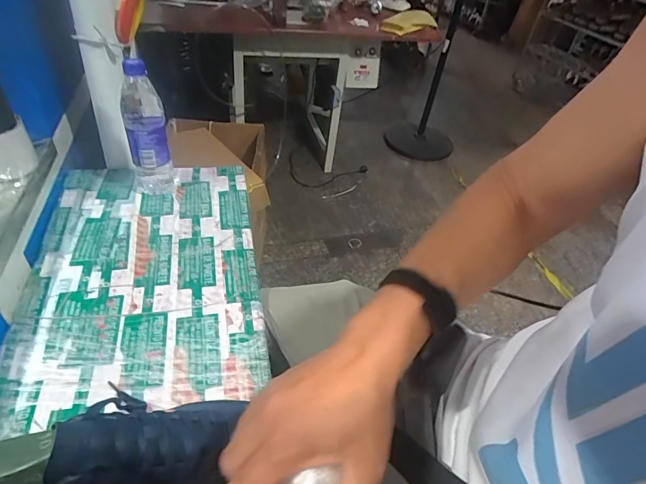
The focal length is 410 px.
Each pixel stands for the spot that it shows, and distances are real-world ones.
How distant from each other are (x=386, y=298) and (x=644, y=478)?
198 millimetres

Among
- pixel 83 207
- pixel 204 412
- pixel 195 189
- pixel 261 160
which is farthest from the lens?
pixel 261 160

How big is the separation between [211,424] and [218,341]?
151 mm

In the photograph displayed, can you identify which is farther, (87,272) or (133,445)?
(87,272)

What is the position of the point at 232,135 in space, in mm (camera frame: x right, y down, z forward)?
(-307, -365, 1408)

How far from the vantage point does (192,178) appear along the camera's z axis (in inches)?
31.30

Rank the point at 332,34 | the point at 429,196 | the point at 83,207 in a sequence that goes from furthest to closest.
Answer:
the point at 429,196 > the point at 332,34 > the point at 83,207

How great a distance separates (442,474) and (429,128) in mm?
2439

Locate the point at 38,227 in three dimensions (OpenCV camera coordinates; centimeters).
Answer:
(-44.7, -2.3, 64.7)

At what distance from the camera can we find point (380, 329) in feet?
1.077

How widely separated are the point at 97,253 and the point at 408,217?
146.0 centimetres

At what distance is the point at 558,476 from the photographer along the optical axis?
21.7 centimetres

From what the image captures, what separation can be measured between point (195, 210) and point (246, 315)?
0.819 feet

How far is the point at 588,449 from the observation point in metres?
0.203

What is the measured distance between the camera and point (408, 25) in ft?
5.656

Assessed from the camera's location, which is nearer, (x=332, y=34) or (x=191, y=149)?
(x=191, y=149)

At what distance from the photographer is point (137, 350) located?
516 millimetres

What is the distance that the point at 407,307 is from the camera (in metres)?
0.334

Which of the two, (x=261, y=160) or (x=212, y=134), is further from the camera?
(x=261, y=160)

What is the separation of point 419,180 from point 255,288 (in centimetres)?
166.8

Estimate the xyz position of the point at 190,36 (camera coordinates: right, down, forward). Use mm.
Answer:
(-483, -752, 1505)

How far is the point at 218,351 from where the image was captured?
0.527m

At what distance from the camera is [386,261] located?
65.47 inches
